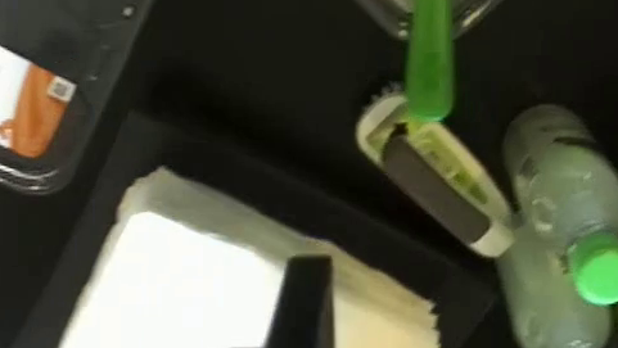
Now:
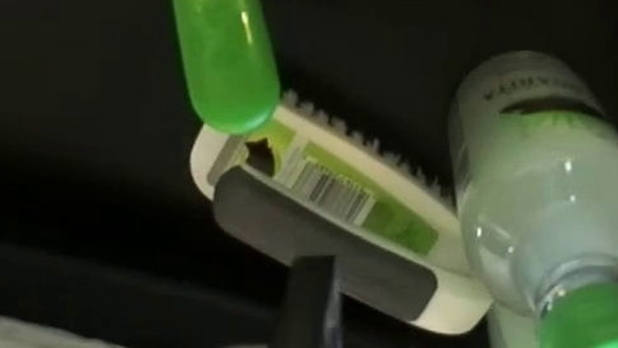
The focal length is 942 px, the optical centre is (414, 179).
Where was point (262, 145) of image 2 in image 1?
[403, 126]
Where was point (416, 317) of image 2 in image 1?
[473, 242]
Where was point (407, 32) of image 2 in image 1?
[494, 79]
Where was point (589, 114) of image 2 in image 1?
[598, 151]
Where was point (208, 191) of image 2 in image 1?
[364, 146]
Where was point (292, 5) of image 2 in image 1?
hidden
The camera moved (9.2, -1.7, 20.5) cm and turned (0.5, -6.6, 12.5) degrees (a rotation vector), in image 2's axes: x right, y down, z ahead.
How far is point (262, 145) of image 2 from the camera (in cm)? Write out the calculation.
In image 1: (403, 126)
Lens distortion: small
Corrected for the turn = (403, 126) rotated by (-0.5, 6.6, -12.5) degrees = (501, 126)
Parallax in x = 501 - 262 = 239 px
Pixels from centre = 501 - 414 = 87 px
Depth = (focal length * move right - pixels from centre * move ahead) / parallax = (942 * 9.2 - 87 * 20.5) / 239 = (8666.4 - 1783.5) / 239 = 6882.9 / 239 = 28.8 cm
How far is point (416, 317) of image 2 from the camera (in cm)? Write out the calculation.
In image 1: (473, 242)
Lens distortion: small
Corrected for the turn = (473, 242) rotated by (-0.5, 6.6, -12.5) degrees = (596, 225)
Parallax in x = 596 - 416 = 180 px
Pixels from centre = 596 - 414 = 182 px
Depth = (focal length * move right - pixels from centre * move ahead) / parallax = (942 * 9.2 - 182 * 20.5) / 180 = (8666.4 - 3731) / 180 = 4935.4 / 180 = 27.4 cm
